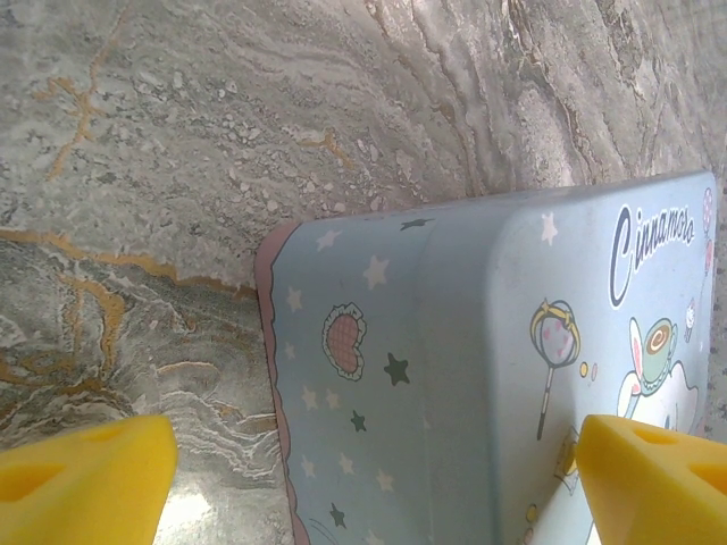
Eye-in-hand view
<question>What's the distance to the surface at (662, 189) from the camera position? (in mm) No need to be exact. Digits only.</question>
<answer>124</answer>
<question>The surface at (571, 128) closer than the surface at (519, 292)?</question>
<answer>no</answer>
<question>Under 30 mm from the camera, the surface at (58, 508)?</question>
<answer>no</answer>
<question>What's the z-distance of the surface at (533, 256) from the camera? (in mm) No need to be exact. Digits only.</question>
<answer>76</answer>
<question>So how far away from us is the surface at (685, 487) in this picture? (in mm) No need to be exact. Digits only.</question>
<answer>63</answer>
